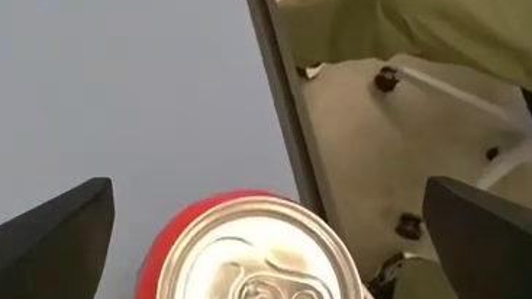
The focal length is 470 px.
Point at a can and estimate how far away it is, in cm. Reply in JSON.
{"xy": [248, 292], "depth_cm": 12.1}
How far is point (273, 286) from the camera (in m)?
0.122
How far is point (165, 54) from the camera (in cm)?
28.2
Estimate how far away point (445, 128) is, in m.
1.156
